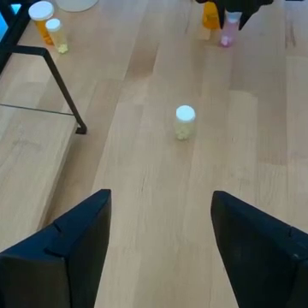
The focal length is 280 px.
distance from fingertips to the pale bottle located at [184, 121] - 29.6 centimeters
